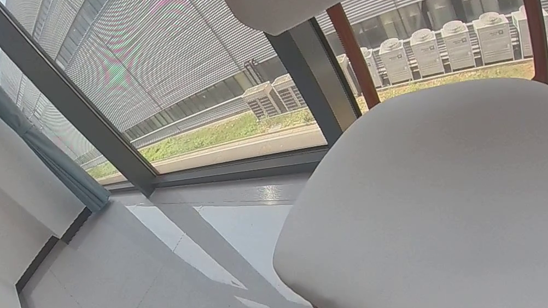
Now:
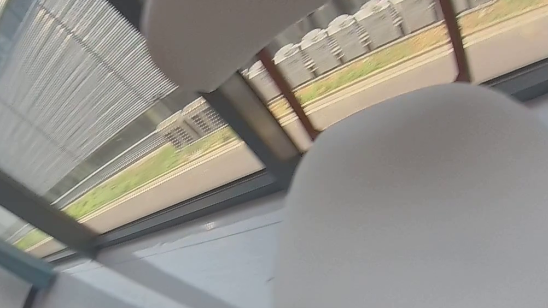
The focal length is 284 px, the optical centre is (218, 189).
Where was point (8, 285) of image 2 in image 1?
[65, 202]
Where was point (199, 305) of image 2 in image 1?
[229, 264]
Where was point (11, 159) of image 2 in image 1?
[99, 90]
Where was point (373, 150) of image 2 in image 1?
[423, 133]
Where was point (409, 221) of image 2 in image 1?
[433, 202]
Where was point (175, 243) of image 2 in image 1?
[227, 203]
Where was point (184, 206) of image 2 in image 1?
[245, 171]
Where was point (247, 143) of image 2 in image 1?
[316, 118]
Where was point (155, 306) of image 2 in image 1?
[190, 254]
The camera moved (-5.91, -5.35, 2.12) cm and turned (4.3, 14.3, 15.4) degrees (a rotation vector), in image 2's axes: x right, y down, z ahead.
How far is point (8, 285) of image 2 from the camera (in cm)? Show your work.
In image 1: (65, 202)
Lens distortion: too large to triangulate
Estimated depth ≈ 197.4 cm
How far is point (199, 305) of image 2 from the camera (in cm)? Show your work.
In image 1: (229, 264)
Lens distortion: too large to triangulate
Estimated depth ≈ 100.9 cm
